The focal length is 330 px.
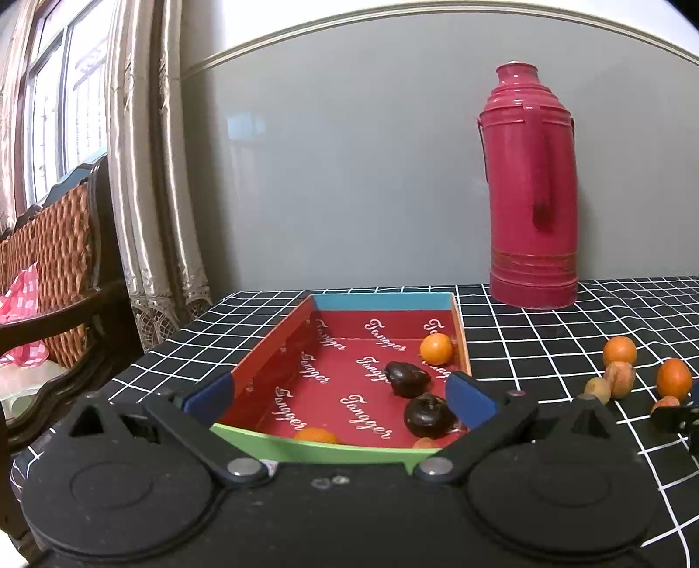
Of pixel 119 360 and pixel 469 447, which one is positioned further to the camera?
pixel 119 360

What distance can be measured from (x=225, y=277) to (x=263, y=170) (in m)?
0.259

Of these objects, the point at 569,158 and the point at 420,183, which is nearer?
the point at 569,158

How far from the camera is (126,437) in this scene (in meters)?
0.060

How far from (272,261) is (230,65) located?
0.466m

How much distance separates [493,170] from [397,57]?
29.4 centimetres

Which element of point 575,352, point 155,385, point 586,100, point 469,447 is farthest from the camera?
point 586,100

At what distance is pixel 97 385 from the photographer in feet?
1.845

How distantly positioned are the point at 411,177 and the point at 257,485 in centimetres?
56.7

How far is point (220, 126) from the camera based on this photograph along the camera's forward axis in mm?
606

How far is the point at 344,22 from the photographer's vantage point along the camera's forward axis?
0.471 m

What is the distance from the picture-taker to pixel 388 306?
1.218 ft

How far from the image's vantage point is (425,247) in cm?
57.5

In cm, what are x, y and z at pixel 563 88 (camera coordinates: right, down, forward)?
(41.0, -38.6, 40.2)

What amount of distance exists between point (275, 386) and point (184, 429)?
0.225 m

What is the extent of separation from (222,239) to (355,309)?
441 mm

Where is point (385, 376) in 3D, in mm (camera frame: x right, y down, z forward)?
(42, 77, 307)

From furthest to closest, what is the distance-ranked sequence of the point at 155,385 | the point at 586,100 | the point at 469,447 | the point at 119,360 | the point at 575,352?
the point at 119,360, the point at 586,100, the point at 155,385, the point at 575,352, the point at 469,447

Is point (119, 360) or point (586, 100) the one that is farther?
point (119, 360)

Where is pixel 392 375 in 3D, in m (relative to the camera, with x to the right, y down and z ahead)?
(0.043, 0.067, 0.269)

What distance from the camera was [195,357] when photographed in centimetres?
39.1

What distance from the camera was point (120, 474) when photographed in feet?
0.154

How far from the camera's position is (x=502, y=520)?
4.0 centimetres
